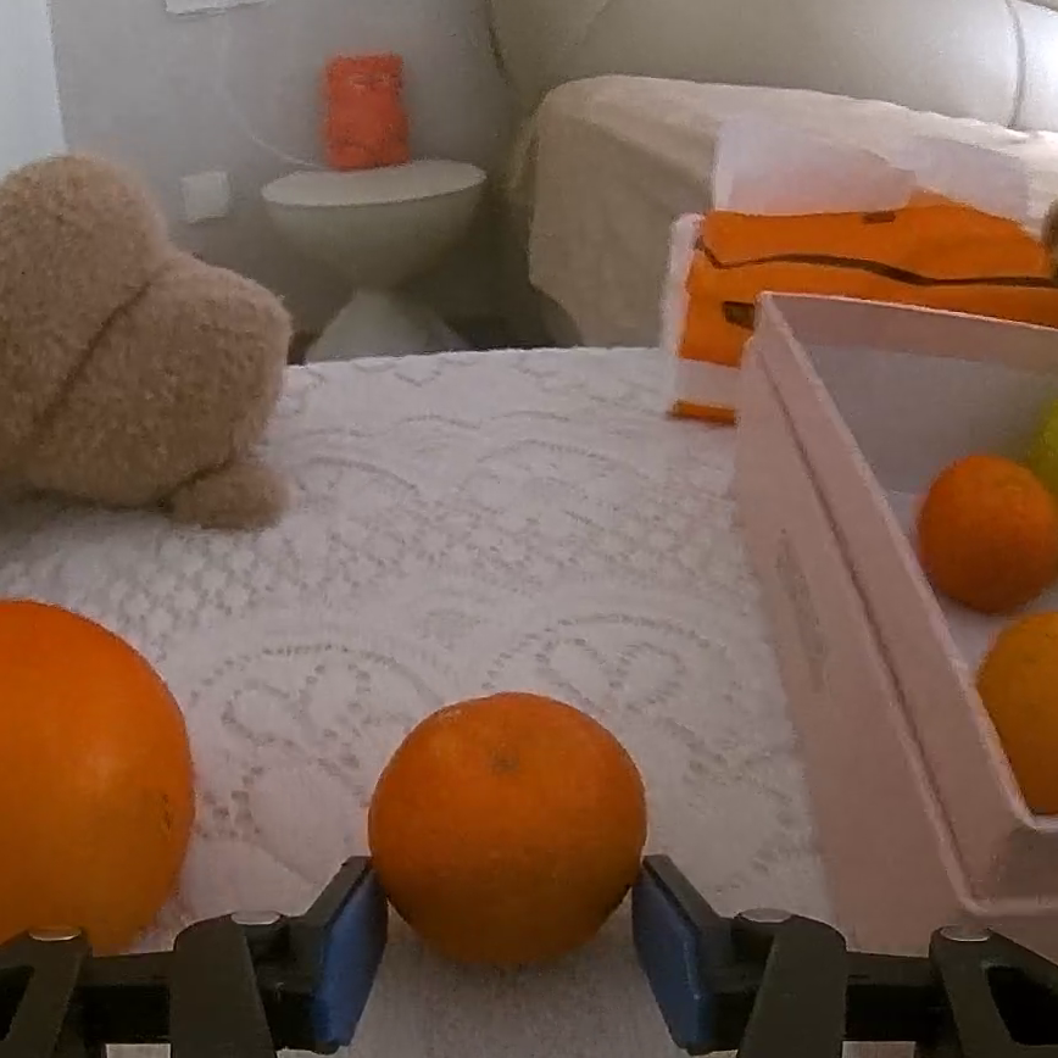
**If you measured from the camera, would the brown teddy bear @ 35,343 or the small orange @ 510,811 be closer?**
The small orange is the nearer one.

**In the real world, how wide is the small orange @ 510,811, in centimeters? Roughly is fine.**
4 cm, roughly.

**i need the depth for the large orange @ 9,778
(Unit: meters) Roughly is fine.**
I'd say 0.13 m.

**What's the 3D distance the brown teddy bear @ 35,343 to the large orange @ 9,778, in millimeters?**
Around 148 mm.

